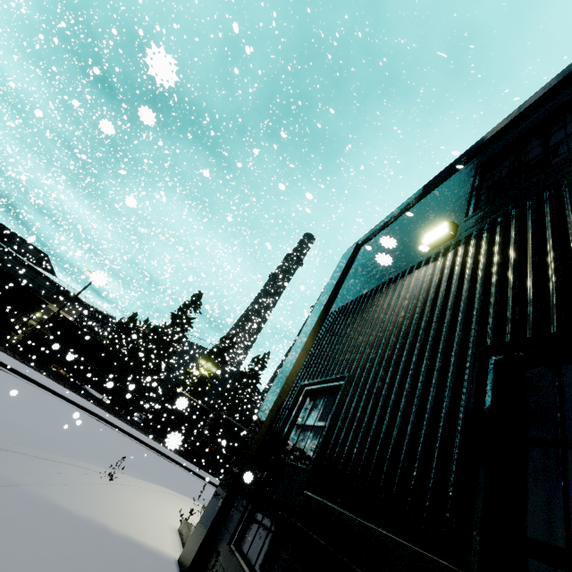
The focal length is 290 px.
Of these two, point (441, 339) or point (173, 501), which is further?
point (173, 501)

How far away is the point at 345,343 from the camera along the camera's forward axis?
16.4ft

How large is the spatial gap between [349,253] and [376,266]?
6.96 ft

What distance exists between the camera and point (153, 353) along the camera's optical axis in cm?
4134

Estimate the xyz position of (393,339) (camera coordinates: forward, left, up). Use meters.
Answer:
(3.79, -1.43, -0.71)

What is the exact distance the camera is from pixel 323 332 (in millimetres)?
6281

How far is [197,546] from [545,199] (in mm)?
6540

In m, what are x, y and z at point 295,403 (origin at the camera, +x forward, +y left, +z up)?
(5.21, -0.17, -2.14)

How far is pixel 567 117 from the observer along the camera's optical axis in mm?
3912

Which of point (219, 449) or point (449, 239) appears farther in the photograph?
point (219, 449)

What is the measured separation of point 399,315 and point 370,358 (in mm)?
734

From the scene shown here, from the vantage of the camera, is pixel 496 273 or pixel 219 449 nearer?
pixel 496 273

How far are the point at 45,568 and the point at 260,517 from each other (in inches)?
95.7

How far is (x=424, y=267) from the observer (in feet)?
14.1

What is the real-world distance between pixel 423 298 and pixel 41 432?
1052cm

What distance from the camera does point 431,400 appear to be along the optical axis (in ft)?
8.61

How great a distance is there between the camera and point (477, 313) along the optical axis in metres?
2.82

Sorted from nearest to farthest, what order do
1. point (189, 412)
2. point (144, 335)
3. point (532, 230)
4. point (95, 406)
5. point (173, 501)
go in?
point (532, 230), point (173, 501), point (95, 406), point (189, 412), point (144, 335)

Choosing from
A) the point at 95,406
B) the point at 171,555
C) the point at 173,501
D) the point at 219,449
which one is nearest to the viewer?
the point at 171,555

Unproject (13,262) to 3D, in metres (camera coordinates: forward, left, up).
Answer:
(33.94, 32.29, 2.81)

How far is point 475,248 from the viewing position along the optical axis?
352 cm

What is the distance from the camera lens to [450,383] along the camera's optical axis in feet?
8.42

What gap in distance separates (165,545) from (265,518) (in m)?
2.50
